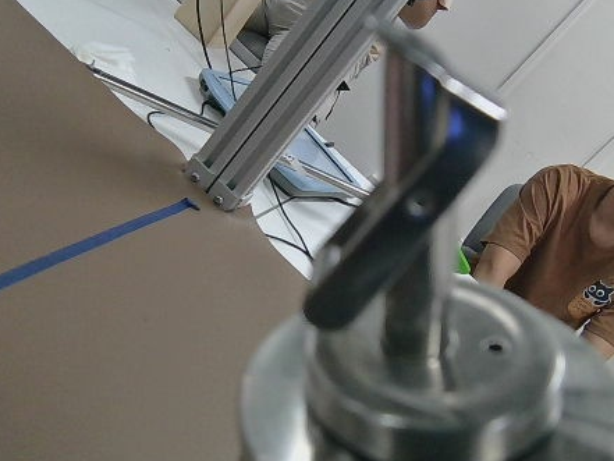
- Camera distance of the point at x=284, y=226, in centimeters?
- 95 cm
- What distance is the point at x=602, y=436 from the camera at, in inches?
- 6 in
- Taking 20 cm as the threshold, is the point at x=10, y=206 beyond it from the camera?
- Yes
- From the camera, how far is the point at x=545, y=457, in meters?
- 0.14 m
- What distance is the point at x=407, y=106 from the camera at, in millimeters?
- 133 mm
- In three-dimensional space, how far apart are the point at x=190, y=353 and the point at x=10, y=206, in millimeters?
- 167 mm
